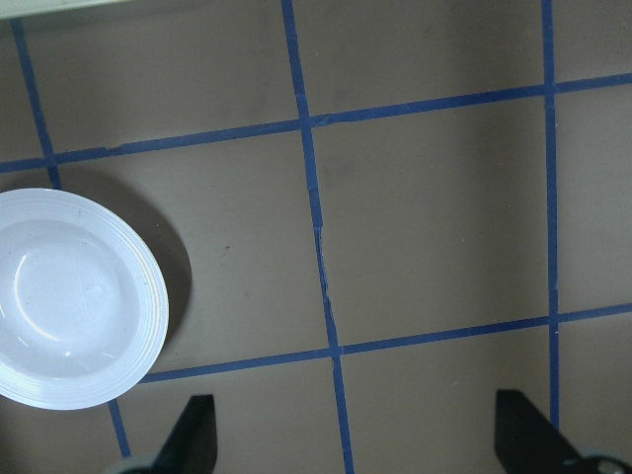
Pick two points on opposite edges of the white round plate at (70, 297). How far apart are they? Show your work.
Actual size ≈ 21.2 cm
Opposite edges: (84, 197), (84, 408)
Size in pixels = 408 − 197 = 211 px
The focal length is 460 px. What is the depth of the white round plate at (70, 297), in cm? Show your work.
Distance from the camera = focal length × actual size / size in pixels = 460 × 21.2 / 211 = 46.2 cm
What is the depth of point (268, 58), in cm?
42.4
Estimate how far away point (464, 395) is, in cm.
51.1
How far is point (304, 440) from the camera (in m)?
0.52
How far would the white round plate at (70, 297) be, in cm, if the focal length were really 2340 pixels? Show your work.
Distance from the camera = focal length × actual size / size in pixels = 2340 × 21.2 / 211 = 235.1 cm
